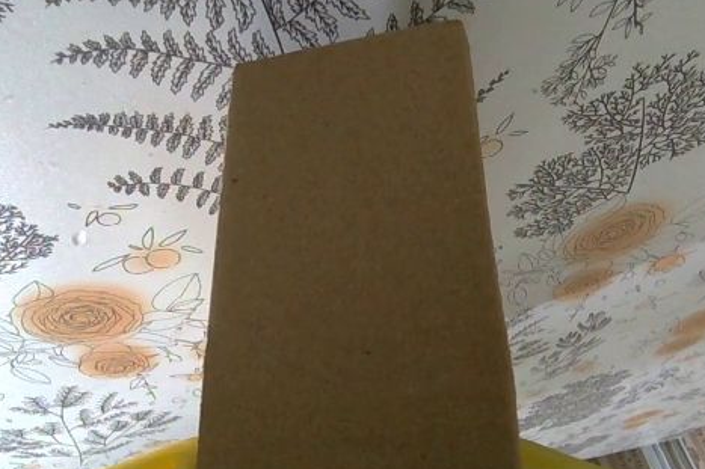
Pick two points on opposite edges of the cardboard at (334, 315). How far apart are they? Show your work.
True size ≈ 4.0 cm
Edges: (210, 315), (501, 315)
Size in pixels = 501 - 210 = 291 px
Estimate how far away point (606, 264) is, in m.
0.25
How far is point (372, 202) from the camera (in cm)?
8.4
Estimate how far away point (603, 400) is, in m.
0.48
